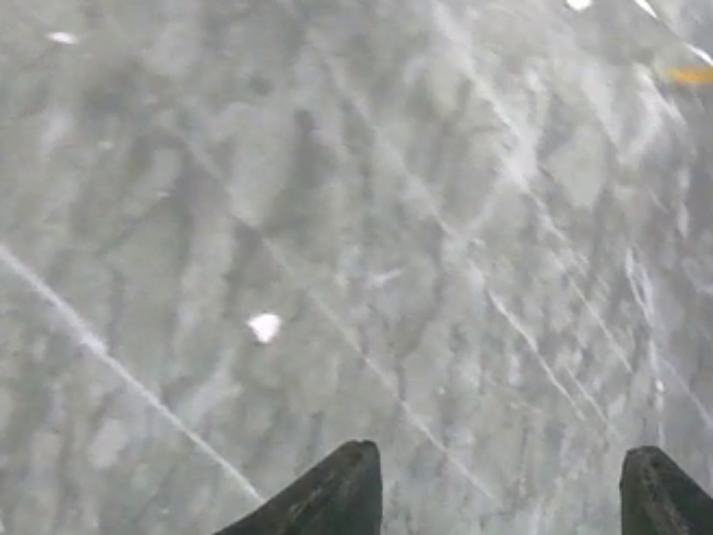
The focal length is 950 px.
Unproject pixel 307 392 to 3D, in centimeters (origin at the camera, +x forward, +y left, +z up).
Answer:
(21.9, 1.0, -2.9)

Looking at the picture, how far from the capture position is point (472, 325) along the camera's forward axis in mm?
231

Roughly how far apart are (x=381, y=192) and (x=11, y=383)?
0.283ft

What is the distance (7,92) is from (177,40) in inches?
1.32

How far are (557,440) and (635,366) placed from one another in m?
0.030

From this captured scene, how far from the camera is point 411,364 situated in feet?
0.743

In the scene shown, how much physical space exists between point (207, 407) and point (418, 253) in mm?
59

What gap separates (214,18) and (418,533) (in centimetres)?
12.6

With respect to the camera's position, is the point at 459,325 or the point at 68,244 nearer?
the point at 68,244

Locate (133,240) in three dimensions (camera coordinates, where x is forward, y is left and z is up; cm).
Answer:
(20.6, 4.4, 0.5)

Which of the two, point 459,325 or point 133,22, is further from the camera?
point 459,325

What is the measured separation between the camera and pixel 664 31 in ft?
0.800

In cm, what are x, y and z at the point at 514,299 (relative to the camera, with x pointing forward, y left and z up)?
(23.4, -4.0, -0.8)

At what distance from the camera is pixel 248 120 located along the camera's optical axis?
21.2 centimetres

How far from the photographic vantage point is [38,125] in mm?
199

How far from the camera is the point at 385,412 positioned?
225 mm

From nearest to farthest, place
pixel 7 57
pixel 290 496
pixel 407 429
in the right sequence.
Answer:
1. pixel 290 496
2. pixel 7 57
3. pixel 407 429

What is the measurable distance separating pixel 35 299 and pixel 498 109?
0.362 ft

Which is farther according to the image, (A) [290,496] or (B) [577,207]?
(B) [577,207]

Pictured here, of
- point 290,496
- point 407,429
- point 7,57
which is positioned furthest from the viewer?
point 407,429

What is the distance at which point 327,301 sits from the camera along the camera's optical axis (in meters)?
0.219

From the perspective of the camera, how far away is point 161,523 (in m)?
0.210

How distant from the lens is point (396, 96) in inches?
8.73
